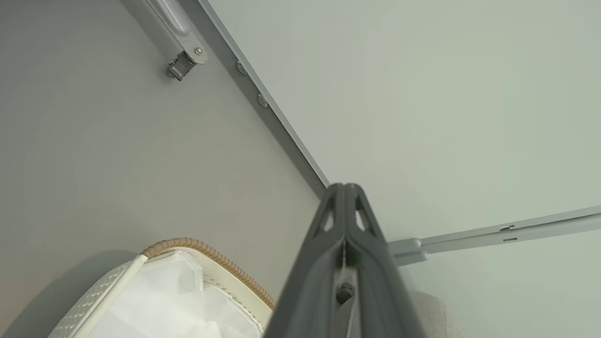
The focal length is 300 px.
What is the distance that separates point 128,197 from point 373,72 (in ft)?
1.644

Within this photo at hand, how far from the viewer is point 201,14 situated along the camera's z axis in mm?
713

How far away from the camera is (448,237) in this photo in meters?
0.833

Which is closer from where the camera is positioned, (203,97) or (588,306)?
(203,97)

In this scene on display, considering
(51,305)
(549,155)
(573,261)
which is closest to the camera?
(51,305)

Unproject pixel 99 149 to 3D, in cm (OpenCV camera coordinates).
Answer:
(-30.0, -2.9, 47.9)

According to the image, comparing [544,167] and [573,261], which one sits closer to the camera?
[544,167]

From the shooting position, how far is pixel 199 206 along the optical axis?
0.586 metres

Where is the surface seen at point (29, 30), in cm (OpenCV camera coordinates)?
(-38.1, -19.6, 44.6)

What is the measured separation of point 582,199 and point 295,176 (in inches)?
28.39

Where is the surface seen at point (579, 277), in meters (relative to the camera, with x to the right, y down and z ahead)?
(0.815, 0.319, 0.753)

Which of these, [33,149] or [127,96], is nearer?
[33,149]

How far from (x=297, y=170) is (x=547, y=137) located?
611 millimetres

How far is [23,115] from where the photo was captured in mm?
416

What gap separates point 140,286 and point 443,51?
2.048 feet

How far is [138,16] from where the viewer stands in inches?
23.25

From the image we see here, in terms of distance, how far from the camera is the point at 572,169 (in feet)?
1.935

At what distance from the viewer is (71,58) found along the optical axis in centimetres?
48.2

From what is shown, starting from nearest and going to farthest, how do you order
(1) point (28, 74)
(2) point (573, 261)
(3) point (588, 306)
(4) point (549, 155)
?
(1) point (28, 74) < (4) point (549, 155) < (2) point (573, 261) < (3) point (588, 306)

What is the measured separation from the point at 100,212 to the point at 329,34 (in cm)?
49.9

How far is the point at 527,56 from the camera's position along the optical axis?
1.627 feet

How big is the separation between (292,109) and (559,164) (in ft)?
2.044

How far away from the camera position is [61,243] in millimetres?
410
